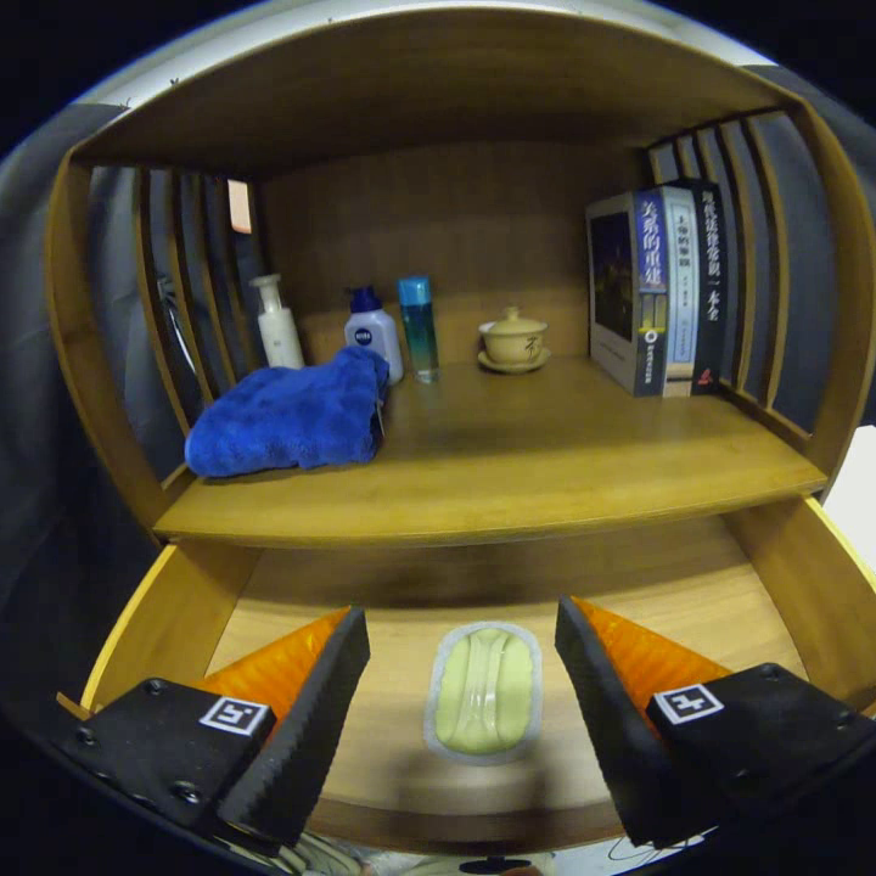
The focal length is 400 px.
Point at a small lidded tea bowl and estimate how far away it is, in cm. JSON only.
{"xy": [512, 338], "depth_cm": 43.1}
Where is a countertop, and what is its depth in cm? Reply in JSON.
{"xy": [497, 469], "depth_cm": 28.5}
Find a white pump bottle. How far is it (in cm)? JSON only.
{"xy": [276, 321], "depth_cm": 41.3}
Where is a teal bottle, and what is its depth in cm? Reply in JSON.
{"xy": [419, 326], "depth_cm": 43.6}
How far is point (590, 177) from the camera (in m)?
0.379
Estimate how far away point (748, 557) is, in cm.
29.8
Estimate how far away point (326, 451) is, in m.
0.293
